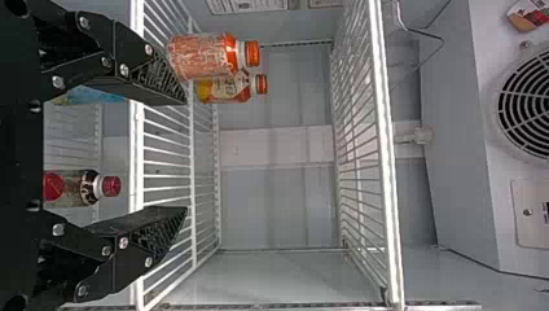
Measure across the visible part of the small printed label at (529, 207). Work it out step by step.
Physical size ≈ 9.6 cm
Endpoints: (529, 180), (529, 246)
Size in pixels = 246 - 180 = 66 px
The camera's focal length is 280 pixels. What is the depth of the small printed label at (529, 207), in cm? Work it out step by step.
Distance = focal length * physical size / size in pixels = 280 * 9.6 / 66 = 40.7 cm
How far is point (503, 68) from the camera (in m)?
0.439
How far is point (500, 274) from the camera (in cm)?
41.2
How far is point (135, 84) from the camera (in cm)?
13.7
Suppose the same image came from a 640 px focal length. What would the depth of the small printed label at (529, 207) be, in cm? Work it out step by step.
Distance = focal length * physical size / size in pixels = 640 * 9.6 / 66 = 93.1 cm
